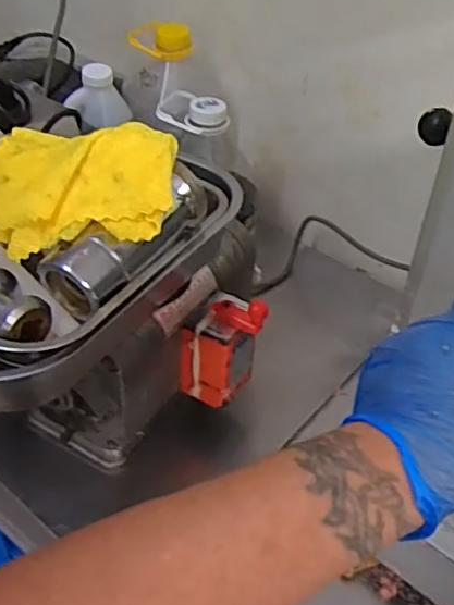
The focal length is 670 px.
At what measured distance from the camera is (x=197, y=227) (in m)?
0.668

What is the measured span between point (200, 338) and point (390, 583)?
31.6 centimetres

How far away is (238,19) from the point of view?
1.038m

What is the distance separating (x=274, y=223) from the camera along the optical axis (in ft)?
3.712

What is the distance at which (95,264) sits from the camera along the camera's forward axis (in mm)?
587

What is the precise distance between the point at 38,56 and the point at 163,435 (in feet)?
2.432

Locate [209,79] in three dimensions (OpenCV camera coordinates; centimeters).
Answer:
(-2.9, -36.6, 109.1)

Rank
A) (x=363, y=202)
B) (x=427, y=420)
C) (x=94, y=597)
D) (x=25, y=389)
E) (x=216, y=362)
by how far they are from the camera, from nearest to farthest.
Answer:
(x=94, y=597)
(x=427, y=420)
(x=25, y=389)
(x=216, y=362)
(x=363, y=202)

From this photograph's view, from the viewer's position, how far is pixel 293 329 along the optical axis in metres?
1.027

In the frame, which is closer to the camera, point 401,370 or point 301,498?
point 301,498

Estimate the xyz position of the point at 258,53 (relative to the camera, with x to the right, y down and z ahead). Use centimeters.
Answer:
(5.0, -39.1, 104.1)

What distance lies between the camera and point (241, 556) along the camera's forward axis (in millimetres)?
306

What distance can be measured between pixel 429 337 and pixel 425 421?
0.183ft

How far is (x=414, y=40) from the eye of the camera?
2.868 ft

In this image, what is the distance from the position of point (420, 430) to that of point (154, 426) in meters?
0.576

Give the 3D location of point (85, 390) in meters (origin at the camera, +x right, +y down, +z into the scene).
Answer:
(-0.148, 0.091, 0.712)

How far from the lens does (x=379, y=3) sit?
0.882 m

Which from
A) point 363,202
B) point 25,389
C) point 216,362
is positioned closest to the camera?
point 25,389

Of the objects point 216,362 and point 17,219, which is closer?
point 17,219

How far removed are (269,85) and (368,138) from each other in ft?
0.631

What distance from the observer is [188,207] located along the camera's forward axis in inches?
25.10

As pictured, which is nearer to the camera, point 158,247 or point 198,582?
point 198,582

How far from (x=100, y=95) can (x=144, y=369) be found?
1.363 feet
